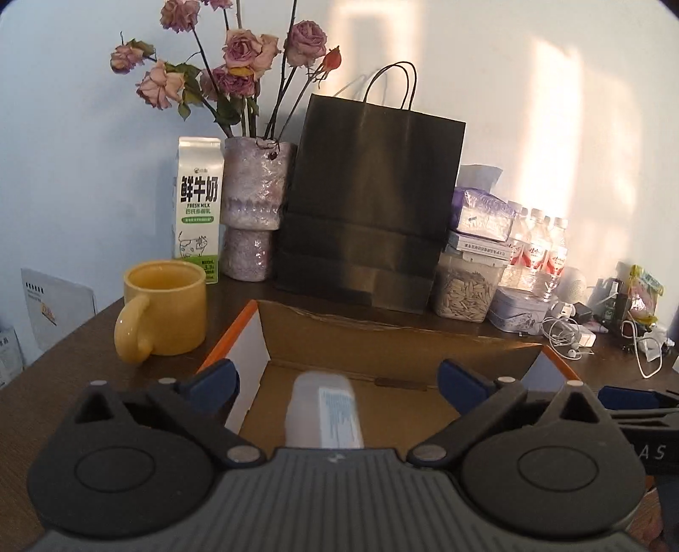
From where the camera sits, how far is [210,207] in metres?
0.452

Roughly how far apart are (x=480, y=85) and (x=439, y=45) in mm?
115

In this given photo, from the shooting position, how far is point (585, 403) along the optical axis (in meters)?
0.068

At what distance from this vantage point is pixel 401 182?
47.4 cm

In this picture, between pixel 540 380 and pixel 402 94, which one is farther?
pixel 402 94

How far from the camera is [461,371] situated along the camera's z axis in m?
0.121

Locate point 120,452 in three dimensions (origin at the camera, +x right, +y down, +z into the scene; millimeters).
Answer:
(-47, 36, 49)

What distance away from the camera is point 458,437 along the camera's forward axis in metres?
0.064

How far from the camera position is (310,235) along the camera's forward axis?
1.666 ft

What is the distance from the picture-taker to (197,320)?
31.8cm

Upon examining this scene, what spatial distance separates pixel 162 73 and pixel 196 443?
1.527 feet

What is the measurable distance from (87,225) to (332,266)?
2.191 feet

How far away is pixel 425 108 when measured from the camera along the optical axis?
0.525m

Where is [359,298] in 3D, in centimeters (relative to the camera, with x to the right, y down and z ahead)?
(3.7, 2.5, 52.9)

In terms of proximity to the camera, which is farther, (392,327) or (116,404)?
(392,327)

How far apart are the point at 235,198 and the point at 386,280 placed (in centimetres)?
28.0

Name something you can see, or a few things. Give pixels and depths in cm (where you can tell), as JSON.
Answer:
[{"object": "black paper bag", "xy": [370, 199], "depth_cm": 48.7}, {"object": "label", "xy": [325, 418]}, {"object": "yellow mug", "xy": [163, 310], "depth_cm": 27.7}, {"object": "open cardboard box", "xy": [394, 340], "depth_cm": 30.7}, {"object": "milk carton", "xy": [197, 211], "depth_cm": 44.3}]

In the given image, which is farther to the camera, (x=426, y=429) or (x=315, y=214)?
(x=315, y=214)
